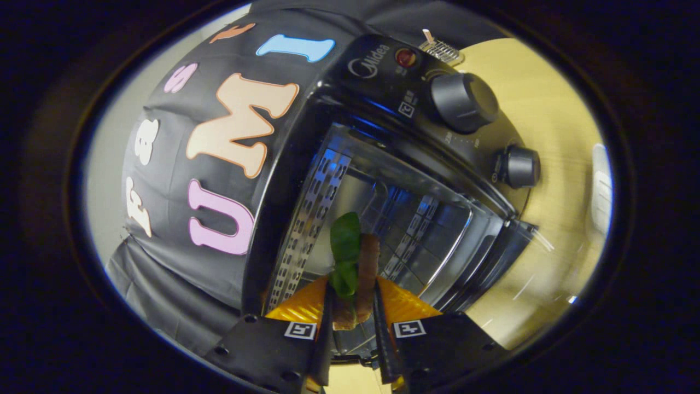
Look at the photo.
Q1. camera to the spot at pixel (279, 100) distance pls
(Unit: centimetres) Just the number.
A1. 43

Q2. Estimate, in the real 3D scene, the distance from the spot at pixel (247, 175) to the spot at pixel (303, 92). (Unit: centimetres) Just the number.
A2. 35

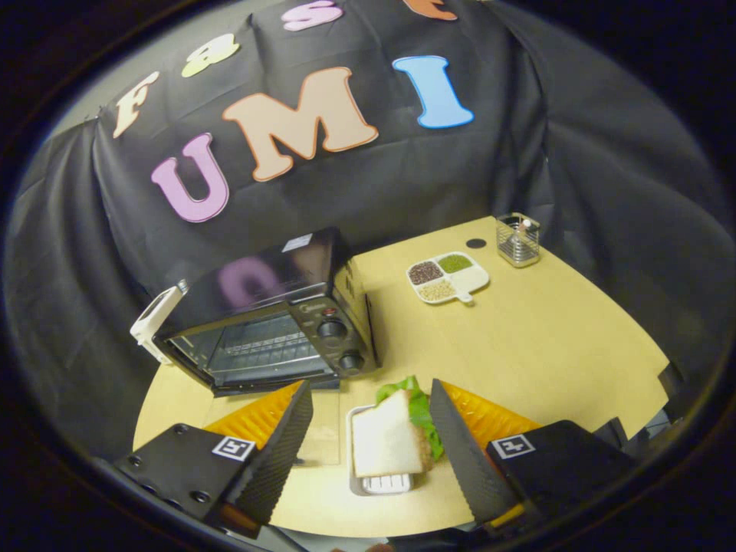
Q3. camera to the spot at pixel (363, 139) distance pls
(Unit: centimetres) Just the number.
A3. 58

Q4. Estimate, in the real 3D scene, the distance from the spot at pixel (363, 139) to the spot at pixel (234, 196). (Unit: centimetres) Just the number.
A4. 42

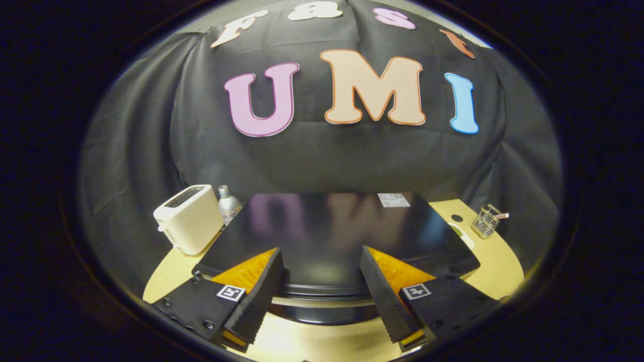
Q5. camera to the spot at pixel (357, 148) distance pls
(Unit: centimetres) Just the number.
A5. 53

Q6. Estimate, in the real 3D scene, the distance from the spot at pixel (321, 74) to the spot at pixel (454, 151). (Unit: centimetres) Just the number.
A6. 59

